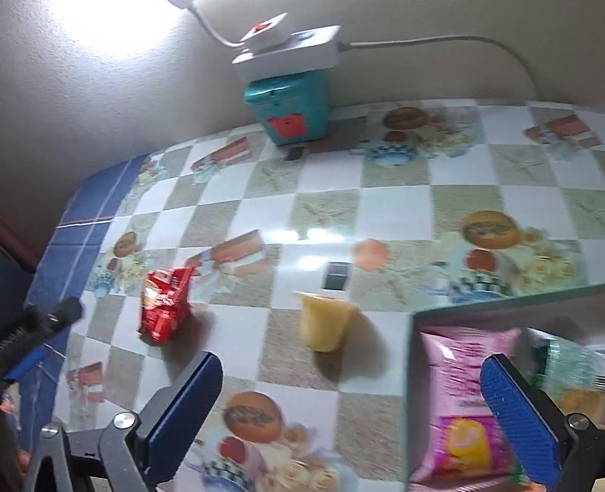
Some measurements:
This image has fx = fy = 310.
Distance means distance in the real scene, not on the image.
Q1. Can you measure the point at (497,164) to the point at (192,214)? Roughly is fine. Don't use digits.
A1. thirty-four centimetres

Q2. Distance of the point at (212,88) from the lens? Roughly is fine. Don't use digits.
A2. thirty-nine centimetres

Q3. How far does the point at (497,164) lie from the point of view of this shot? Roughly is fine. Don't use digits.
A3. twenty-six centimetres

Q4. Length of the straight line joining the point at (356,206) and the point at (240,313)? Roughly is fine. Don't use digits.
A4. fourteen centimetres

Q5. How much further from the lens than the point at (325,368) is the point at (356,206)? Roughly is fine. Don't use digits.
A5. seven centimetres

